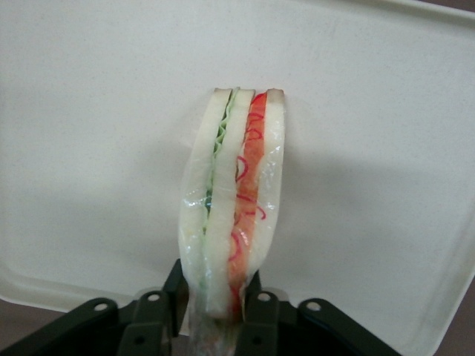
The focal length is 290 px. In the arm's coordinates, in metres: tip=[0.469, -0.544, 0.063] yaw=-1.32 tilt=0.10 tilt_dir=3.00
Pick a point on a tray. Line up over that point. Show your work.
Tray: at (107, 81)
Going straight down, the gripper lands at: (218, 273)
Gap right in the image ≈ -0.076 m
Gap up in the image ≈ 0.108 m
Image right, in the arm's axes = (cos(yaw), sin(yaw)) = (cos(-1.32), sin(-1.32)) = (0.248, -0.969)
Image up, in the arm's axes = (-sin(yaw), cos(yaw)) = (0.969, 0.248)
Move = gap right * image right + gap up * image up = -0.076 * (0.248, -0.969) + 0.108 * (0.969, 0.248) = (0.086, 0.100) m
Target = tip + move = (0.469, -0.544) + (0.086, 0.100) = (0.555, -0.444) m
Length of the move = sqrt(0.086^2 + 0.100^2) = 0.132 m
Lined up before moving (within 0.02 m)? 0.132 >= 0.02, so no
